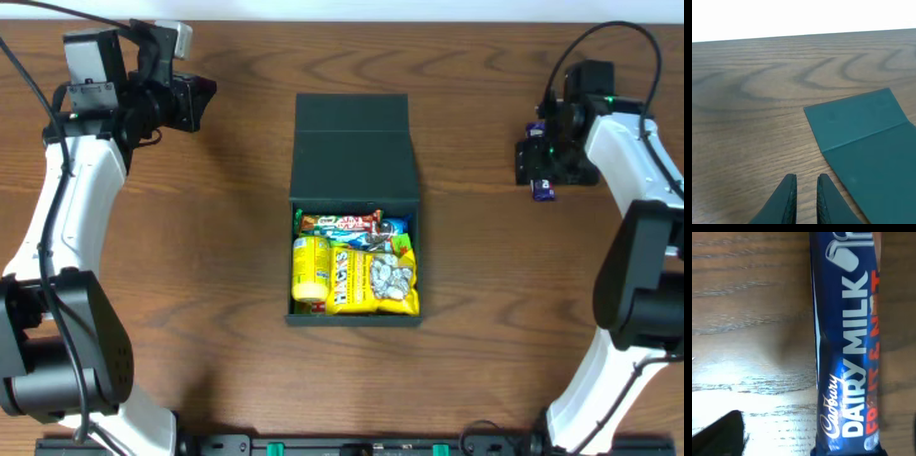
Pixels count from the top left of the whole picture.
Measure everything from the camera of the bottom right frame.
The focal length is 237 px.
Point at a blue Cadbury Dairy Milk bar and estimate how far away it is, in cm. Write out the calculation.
Location: (845, 342)
Edges: (816, 342), (879, 341)
Size in the image = √((879 - 816)² + (342 - 341)²) = 63 px
Actual size ≈ 2.6 cm
Distance = focal length × actual size / size in the image = 237 × 2.6 / 63 = 9.8 cm
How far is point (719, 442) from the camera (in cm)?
7.4
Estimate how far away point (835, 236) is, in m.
0.083
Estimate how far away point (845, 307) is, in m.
0.090
